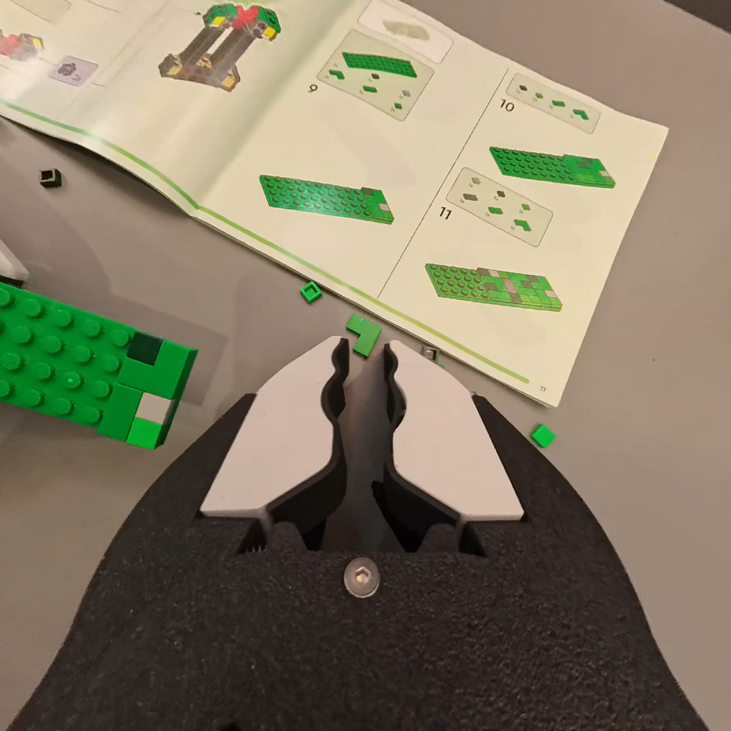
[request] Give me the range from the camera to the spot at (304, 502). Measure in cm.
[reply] Around 6.6 cm
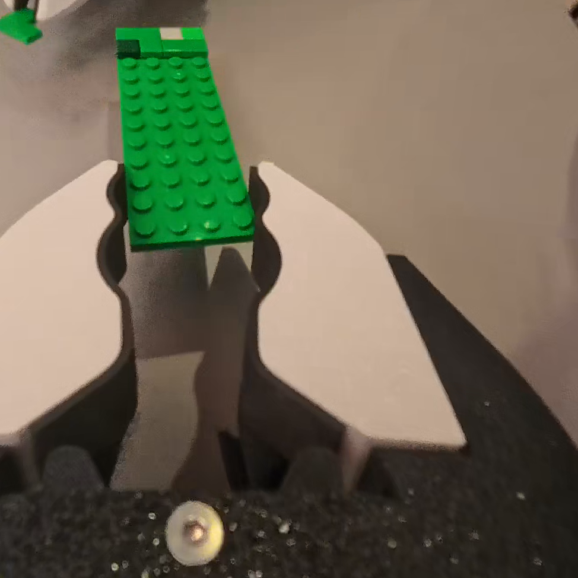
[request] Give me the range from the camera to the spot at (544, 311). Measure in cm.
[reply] Around 18.8 cm
